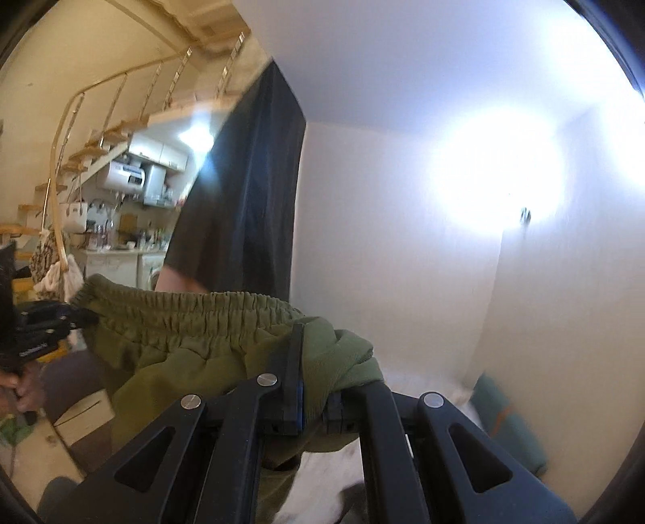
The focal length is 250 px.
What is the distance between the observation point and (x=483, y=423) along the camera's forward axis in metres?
0.978

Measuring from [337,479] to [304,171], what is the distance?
192.2cm

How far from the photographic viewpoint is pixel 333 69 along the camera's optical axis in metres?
1.005

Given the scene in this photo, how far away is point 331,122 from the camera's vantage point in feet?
5.457

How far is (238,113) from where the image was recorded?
2.905ft

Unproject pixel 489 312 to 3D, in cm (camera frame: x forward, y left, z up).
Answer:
(152.1, -134.3, -34.0)

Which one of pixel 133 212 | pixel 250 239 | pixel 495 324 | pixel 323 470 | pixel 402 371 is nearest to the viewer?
pixel 323 470

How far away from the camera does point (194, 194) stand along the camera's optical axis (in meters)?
0.867

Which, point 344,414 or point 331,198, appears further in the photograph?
point 331,198

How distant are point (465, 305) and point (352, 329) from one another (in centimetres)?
90.5

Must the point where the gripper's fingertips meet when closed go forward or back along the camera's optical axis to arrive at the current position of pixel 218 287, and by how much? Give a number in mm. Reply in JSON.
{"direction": "forward", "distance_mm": 734}

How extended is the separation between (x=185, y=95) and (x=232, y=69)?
0.563 m

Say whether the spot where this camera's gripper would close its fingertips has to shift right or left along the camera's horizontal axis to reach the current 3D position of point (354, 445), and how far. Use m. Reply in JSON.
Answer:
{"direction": "right", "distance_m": 0.181}

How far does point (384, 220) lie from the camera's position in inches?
67.60

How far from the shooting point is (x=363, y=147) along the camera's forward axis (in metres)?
1.700

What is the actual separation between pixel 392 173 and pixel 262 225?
1.114 m

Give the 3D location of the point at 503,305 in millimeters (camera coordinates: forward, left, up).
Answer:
(1344, -1330, -261)

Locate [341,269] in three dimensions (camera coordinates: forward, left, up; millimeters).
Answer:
(1812, -203, -14)

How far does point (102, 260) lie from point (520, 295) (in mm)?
3535

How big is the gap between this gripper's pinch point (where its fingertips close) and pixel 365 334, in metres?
1.775

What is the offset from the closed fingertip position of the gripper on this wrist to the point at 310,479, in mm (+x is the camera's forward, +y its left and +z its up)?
(539, 12, -746)

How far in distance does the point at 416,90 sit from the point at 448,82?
0.709 feet

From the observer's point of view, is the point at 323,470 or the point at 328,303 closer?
the point at 323,470

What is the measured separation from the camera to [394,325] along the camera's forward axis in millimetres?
1749

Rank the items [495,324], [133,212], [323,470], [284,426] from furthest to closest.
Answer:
1. [133,212]
2. [495,324]
3. [323,470]
4. [284,426]

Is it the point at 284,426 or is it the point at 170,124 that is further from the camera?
the point at 170,124

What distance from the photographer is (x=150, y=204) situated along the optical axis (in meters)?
2.697
